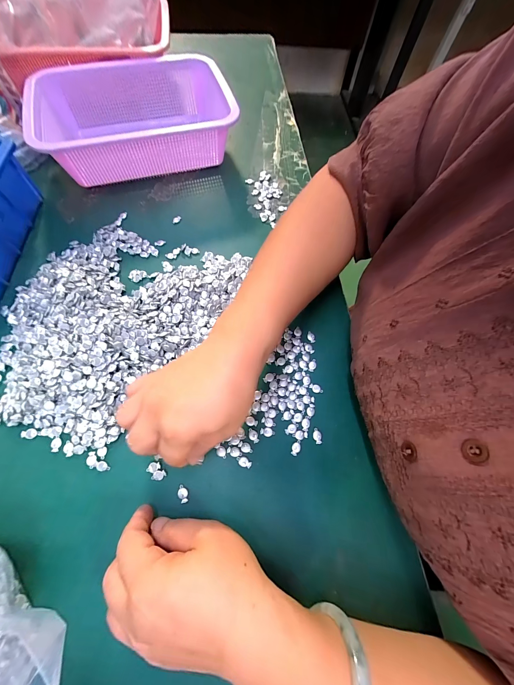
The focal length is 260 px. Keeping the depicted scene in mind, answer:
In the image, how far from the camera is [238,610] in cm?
14.7

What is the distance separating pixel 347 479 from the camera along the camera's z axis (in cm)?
24.2

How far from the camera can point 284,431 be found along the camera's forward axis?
256 millimetres

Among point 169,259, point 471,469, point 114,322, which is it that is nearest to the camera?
point 471,469

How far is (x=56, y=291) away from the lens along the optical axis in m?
0.280

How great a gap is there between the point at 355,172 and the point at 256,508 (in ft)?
0.991

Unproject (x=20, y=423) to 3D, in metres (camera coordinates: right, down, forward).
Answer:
(-0.224, 0.077, 0.249)

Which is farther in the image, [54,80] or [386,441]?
[54,80]

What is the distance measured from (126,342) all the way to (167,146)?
26.6cm

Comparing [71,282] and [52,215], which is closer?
[71,282]

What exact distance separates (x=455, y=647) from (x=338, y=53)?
2.584 m

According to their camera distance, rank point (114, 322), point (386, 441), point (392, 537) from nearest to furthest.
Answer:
point (386, 441) < point (392, 537) < point (114, 322)

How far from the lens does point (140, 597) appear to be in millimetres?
148

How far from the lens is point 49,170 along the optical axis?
38.9 cm

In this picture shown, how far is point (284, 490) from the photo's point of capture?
0.237 m

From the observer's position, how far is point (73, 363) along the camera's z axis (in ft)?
0.822

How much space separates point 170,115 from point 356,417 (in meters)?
0.549

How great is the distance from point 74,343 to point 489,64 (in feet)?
1.209

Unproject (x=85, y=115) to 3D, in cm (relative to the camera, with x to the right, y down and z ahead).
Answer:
(-26.6, -35.3, 40.9)

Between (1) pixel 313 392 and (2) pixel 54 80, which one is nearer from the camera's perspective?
(1) pixel 313 392

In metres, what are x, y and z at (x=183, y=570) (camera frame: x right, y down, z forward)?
(-0.044, 0.136, 0.157)

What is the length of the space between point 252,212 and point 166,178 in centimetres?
14.5

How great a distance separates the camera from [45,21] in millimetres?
427
